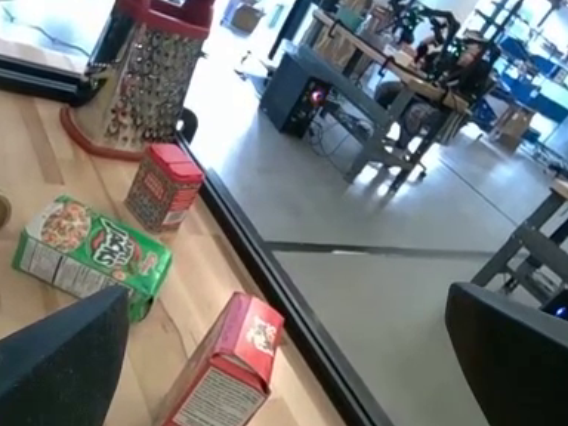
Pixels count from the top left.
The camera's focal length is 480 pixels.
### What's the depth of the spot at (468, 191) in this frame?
466.5cm

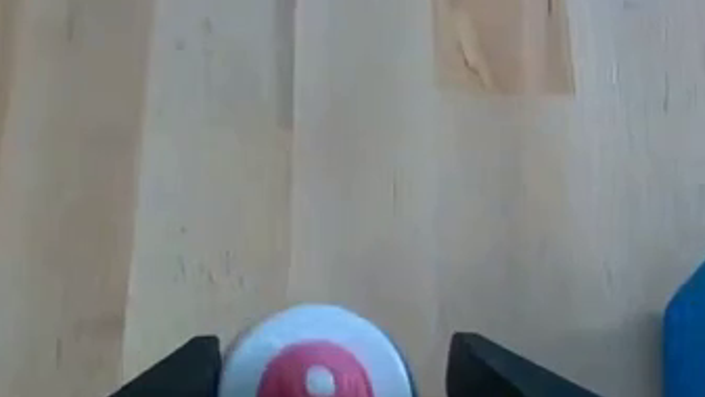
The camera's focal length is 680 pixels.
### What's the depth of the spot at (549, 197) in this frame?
20.9cm

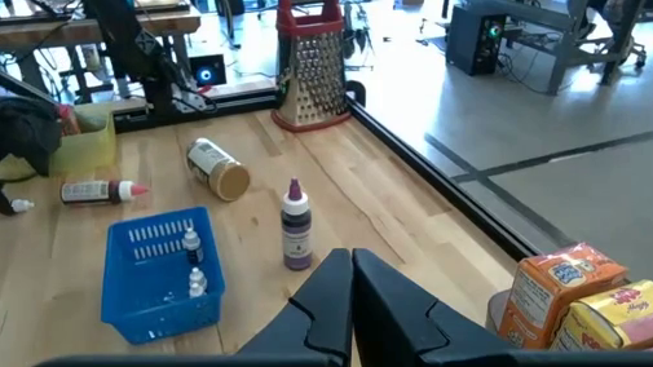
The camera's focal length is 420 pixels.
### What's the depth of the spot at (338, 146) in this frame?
76.7cm

